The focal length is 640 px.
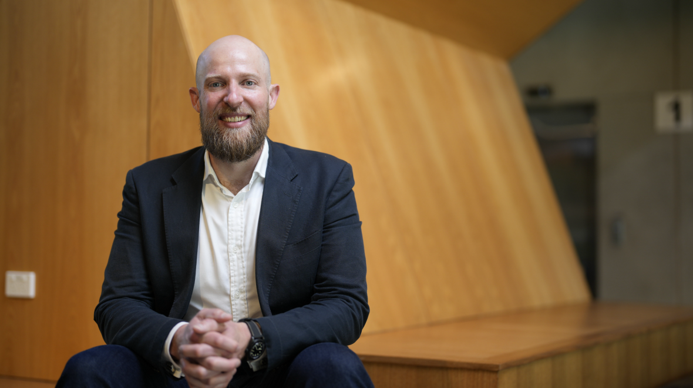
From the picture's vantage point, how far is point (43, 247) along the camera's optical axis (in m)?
2.55

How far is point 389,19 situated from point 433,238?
1.22 m

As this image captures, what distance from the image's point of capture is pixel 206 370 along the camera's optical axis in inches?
55.8

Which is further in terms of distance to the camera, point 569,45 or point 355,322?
point 569,45

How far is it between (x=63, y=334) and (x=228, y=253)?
1.13 metres

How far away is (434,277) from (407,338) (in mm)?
660

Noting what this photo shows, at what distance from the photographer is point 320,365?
56.9 inches

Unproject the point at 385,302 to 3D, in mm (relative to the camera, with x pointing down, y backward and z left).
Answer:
(480, -2814, -173)

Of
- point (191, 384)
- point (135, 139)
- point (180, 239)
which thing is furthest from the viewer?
point (135, 139)

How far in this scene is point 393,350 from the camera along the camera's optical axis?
2305 millimetres

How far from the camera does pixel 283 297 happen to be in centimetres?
174

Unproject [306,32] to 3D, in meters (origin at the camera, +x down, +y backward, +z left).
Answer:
(-0.73, -2.88, 0.18)

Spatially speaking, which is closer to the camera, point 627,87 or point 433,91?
point 433,91

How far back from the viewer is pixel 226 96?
5.82 feet

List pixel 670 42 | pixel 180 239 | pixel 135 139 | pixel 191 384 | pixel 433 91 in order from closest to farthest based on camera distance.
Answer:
pixel 191 384 → pixel 180 239 → pixel 135 139 → pixel 433 91 → pixel 670 42

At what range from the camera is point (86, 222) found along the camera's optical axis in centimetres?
247

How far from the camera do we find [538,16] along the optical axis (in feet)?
13.7

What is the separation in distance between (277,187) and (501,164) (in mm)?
2628

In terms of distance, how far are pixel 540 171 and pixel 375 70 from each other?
1.89m

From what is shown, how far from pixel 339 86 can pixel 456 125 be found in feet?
3.63

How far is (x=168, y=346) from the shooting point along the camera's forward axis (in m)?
1.50

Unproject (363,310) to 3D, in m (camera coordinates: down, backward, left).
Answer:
(0.31, -1.71, -0.05)

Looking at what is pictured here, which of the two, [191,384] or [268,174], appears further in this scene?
[268,174]
